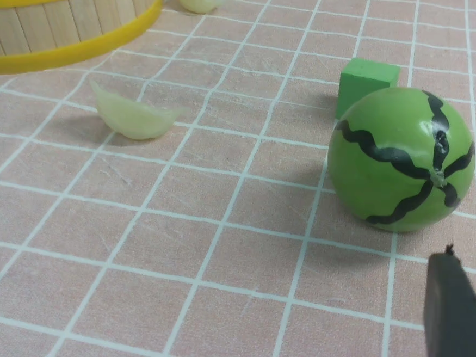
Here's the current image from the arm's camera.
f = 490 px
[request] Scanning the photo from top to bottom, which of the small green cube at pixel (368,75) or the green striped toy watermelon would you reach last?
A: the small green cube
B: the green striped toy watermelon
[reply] B
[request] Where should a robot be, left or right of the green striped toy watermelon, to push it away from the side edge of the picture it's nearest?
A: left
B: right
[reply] B
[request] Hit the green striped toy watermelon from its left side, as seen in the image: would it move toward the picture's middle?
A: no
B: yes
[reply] A
